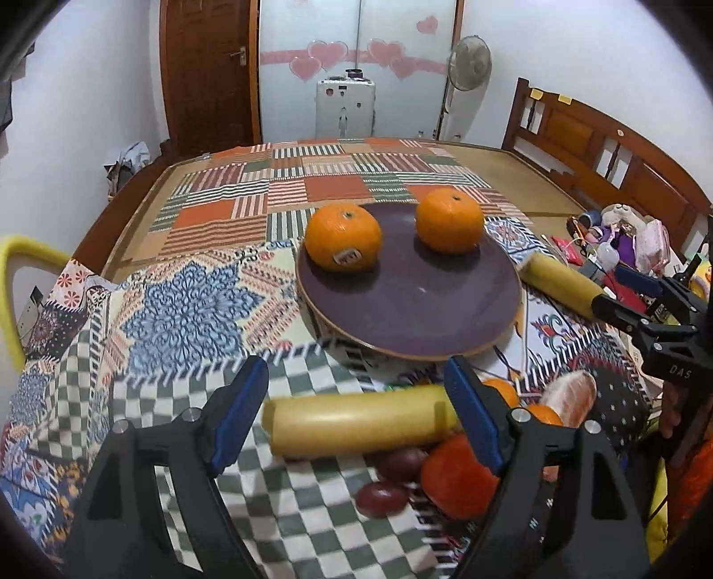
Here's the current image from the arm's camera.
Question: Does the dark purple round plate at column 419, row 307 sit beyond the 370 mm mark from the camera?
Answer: No

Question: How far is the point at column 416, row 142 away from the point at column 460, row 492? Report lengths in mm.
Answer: 1411

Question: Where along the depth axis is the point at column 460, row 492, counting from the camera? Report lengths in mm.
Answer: 90

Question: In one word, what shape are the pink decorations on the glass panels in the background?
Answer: Hearts

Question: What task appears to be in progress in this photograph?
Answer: A gripper appears to be moving fruit-like objects between a patterned cloth and a plate.

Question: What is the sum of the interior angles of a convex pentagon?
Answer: 540 degrees

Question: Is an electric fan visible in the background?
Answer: Yes, a fan is visible.

